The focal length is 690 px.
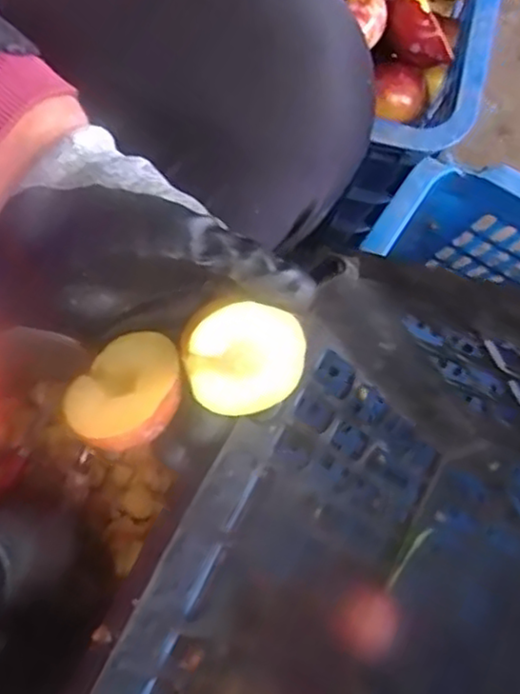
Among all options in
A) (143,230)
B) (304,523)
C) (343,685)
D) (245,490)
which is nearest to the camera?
(143,230)

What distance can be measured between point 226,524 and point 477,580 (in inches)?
9.55

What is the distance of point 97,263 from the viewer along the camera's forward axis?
278 millimetres

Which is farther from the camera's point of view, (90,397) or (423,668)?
(423,668)

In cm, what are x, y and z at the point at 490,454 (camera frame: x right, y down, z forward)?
(18.0, 8.4, 55.3)

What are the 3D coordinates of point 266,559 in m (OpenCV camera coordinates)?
(0.004, 0.132, 0.436)

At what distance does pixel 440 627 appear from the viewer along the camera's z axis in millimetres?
528

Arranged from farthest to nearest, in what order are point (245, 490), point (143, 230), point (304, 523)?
1. point (304, 523)
2. point (245, 490)
3. point (143, 230)

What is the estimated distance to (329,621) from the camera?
0.51 meters

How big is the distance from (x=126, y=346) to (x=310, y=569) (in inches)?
9.70

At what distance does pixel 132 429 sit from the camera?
0.27 meters

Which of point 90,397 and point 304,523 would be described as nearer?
point 90,397

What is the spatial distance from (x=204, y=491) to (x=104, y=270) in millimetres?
145

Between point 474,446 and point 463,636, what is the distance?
140 mm

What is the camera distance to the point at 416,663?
1.701ft

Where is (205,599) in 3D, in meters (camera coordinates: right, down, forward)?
(-0.031, 0.143, 0.396)

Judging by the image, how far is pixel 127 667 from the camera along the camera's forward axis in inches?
14.46

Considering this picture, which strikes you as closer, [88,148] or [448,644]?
[88,148]

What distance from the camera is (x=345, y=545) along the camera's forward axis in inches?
19.74

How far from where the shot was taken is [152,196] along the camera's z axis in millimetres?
264

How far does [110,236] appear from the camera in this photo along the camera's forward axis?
270 mm

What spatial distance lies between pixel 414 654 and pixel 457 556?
0.258 ft

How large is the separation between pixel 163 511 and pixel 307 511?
220mm
